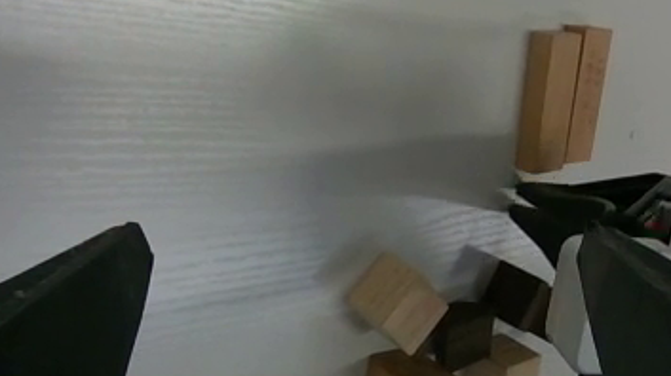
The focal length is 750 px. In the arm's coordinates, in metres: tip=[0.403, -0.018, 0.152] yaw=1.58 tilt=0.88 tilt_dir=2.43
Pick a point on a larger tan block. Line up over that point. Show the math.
Larger tan block: pixel (392, 297)
Spot straight below the gripper: (113, 121)
Error right in the picture ≈ 0.111 m
Error up in the picture ≈ -0.096 m
Picture right, in the arm's axes = (cos(yaw), sin(yaw)) = (cos(1.58), sin(1.58)) = (-0.009, 1.000)
Picture up, in the arm's axes = (-sin(yaw), cos(yaw)) = (-1.000, -0.009)
Move = error right × picture right + error up × picture up = 0.111 × (-0.009, 1.000) + (-0.096) × (-1.000, -0.009) = (0.095, 0.112) m
Goal = tip + move = (0.403, -0.018) + (0.095, 0.112) = (0.498, 0.094) m
Length of the move = √(0.095² + 0.112²) = 0.147 m
Lined up before the move (within 0.02 m)? 0.147 ≥ 0.02, so no
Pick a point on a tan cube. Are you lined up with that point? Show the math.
Tan cube: pixel (506, 375)
Spot straight below the gripper: (113, 121)
Error right in the picture ≈ 0.187 m
Error up in the picture ≈ -0.164 m
Picture right, in the arm's axes = (cos(yaw), sin(yaw)) = (cos(1.58), sin(1.58)) = (-0.009, 1.000)
Picture up, in the arm's axes = (-sin(yaw), cos(yaw)) = (-1.000, -0.009)
Move = error right × picture right + error up × picture up = 0.187 × (-0.009, 1.000) + (-0.164) × (-1.000, -0.009) = (0.162, 0.188) m
Goal = tip + move = (0.403, -0.018) + (0.162, 0.188) = (0.565, 0.170) m
Length of the move = √(0.162² + 0.188²) = 0.248 m
Lined up (within 0.02 m)? 0.248 ≥ 0.02, so no
